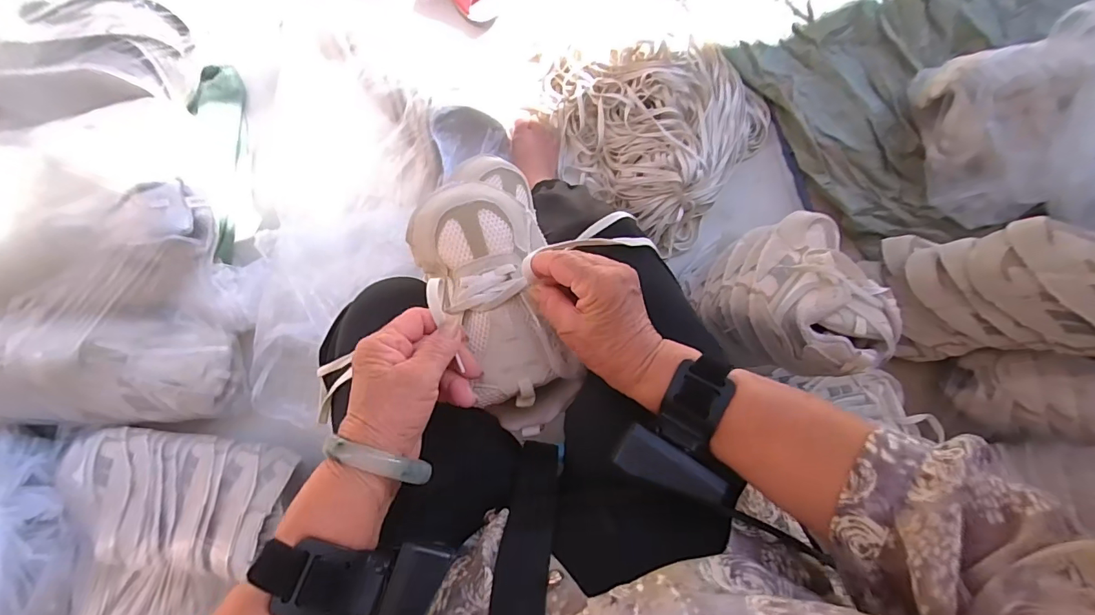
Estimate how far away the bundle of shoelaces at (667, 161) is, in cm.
79.1
